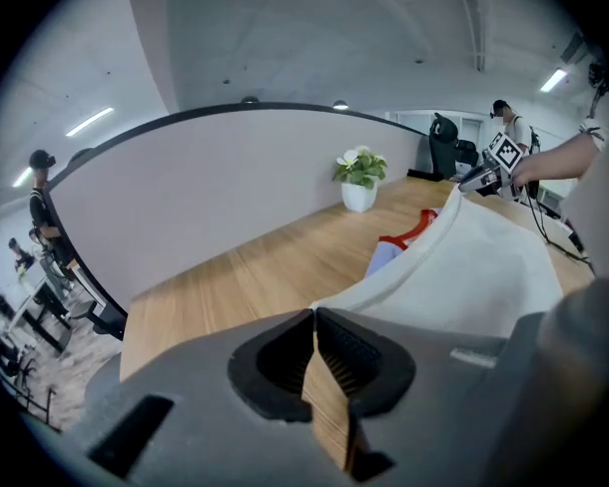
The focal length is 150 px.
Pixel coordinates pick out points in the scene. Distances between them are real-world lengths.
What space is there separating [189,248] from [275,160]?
22.1cm

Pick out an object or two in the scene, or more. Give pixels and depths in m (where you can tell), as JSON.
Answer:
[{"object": "collar", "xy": [417, 228], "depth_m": 0.248}, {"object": "white cloth", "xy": [466, 274]}]

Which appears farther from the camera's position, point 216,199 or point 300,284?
point 216,199

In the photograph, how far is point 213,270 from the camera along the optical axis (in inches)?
9.00

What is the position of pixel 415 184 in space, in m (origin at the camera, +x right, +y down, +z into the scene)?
(0.468, -0.248, 0.518)

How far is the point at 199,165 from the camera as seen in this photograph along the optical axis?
0.187 m

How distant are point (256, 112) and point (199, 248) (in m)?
0.254

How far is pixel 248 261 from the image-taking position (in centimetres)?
24.0

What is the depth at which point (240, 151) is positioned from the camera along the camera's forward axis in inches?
8.39

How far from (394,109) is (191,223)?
6.294 meters

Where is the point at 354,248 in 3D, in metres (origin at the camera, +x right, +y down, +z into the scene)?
(0.081, 0.009, 0.234)

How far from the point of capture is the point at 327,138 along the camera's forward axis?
29.9 centimetres

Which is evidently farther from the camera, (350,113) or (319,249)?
(350,113)

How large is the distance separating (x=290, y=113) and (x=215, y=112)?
0.134 meters

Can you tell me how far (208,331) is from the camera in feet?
0.469

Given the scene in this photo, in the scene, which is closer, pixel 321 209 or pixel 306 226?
pixel 306 226

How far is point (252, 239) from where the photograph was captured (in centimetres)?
29.4

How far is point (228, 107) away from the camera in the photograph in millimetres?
171
